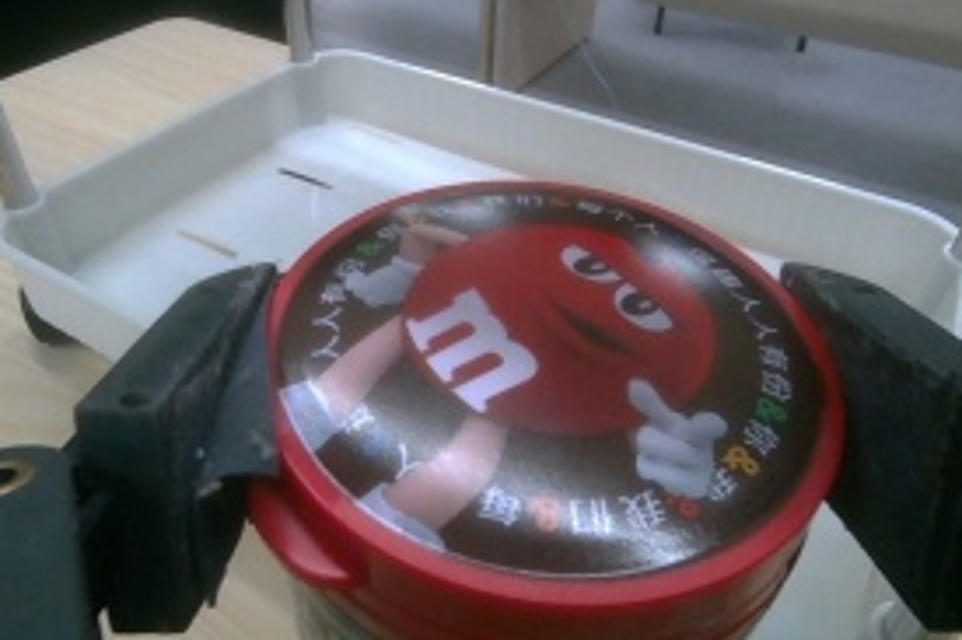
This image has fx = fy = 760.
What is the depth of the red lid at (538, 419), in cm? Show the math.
Actual size ≈ 5.6 cm
Edges: (280, 396), (838, 446)
Size in the image = √((838 − 280)² + (446 − 396)²) = 560 px
Distance from the camera = focal length × actual size ÷ size in the image = 760 × 5.6 ÷ 560 = 7.6 cm
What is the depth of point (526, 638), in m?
0.063
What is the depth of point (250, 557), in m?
0.254
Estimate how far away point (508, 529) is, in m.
0.066
